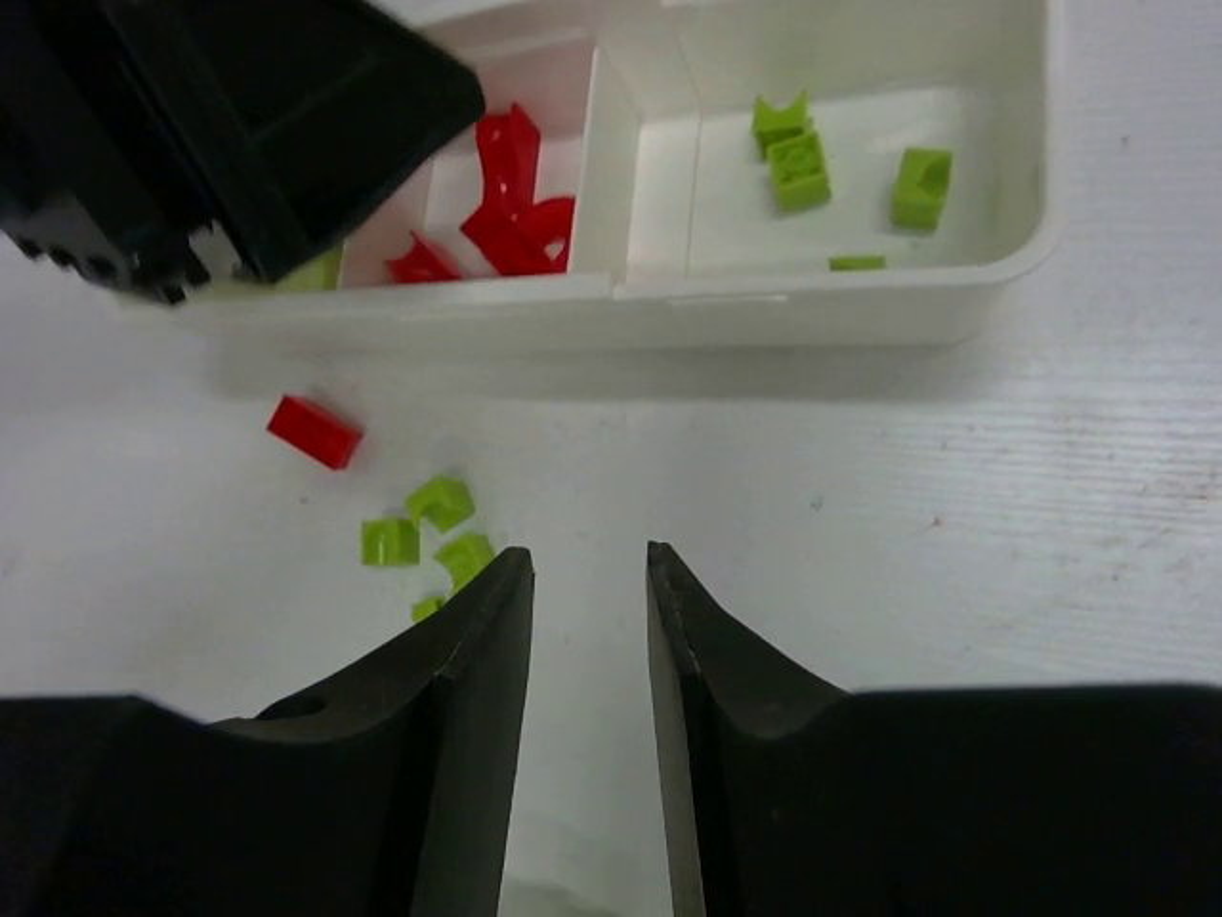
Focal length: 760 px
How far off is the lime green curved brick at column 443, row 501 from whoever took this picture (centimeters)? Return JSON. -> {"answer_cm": 25.4}
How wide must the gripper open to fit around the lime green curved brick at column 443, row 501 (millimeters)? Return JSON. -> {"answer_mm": 20}
